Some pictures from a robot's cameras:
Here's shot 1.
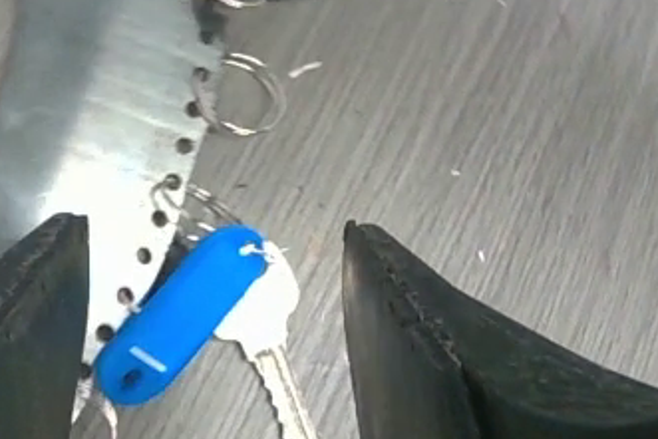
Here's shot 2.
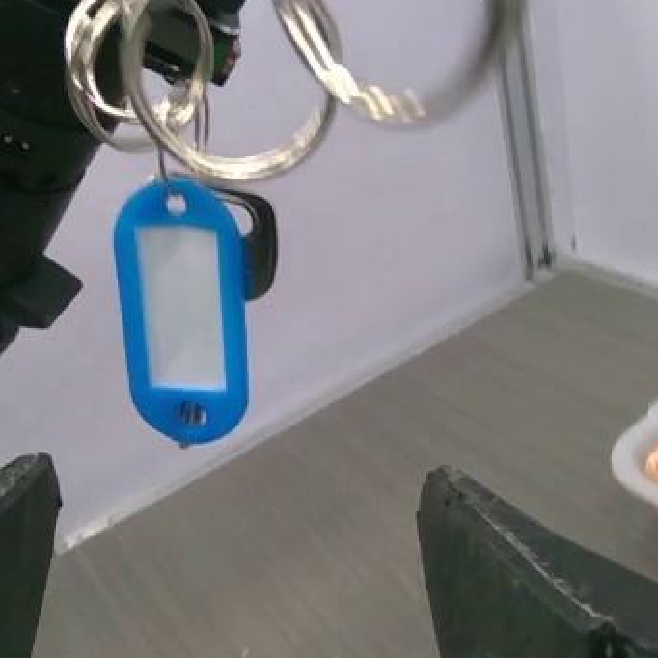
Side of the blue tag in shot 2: left.
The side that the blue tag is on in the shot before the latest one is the left.
